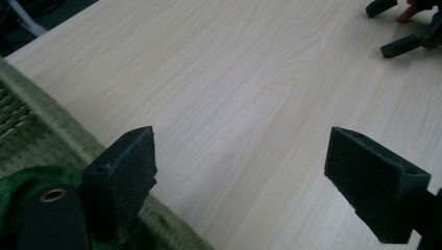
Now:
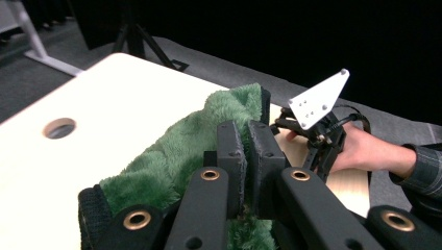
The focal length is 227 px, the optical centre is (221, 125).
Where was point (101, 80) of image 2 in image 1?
out of view
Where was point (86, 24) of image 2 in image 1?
out of view
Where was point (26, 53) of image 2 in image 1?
out of view
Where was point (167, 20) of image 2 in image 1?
out of view
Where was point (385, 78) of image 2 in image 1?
out of view
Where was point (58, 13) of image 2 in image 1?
out of view
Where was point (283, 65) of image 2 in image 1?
out of view
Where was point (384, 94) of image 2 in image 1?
out of view
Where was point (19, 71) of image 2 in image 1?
out of view
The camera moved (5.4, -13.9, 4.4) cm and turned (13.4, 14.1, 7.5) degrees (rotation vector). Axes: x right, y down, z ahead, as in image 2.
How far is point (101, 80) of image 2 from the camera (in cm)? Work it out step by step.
Match in image 1: out of view, so can't triangulate
Estimated depth ≈ 47.9 cm
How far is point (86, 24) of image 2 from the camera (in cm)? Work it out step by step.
Match in image 1: out of view, so can't triangulate
Estimated depth ≈ 134.1 cm
